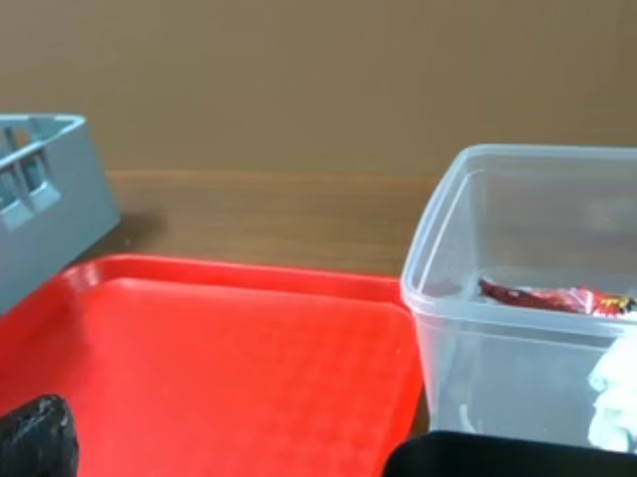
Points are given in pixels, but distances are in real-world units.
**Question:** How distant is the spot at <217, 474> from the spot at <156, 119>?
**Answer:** about 45.1cm

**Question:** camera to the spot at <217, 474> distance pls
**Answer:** about 33.7cm

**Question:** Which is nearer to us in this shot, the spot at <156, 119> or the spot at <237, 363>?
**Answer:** the spot at <237, 363>

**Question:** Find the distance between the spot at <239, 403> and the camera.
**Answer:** about 38.1cm

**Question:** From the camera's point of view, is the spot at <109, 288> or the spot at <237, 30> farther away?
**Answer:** the spot at <237, 30>

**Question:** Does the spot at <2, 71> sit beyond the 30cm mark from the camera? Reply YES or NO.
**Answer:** YES

